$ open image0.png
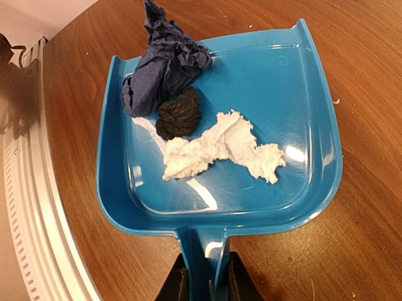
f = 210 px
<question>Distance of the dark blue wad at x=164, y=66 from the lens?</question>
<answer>about 10.1 centimetres</answer>
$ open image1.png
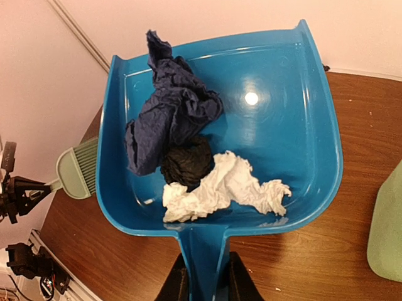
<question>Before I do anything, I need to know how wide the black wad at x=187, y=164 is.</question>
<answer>about 2.6 centimetres</answer>
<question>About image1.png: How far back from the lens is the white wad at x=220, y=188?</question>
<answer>about 10.0 centimetres</answer>
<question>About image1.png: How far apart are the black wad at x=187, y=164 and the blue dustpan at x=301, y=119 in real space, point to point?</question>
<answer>about 6.1 centimetres</answer>
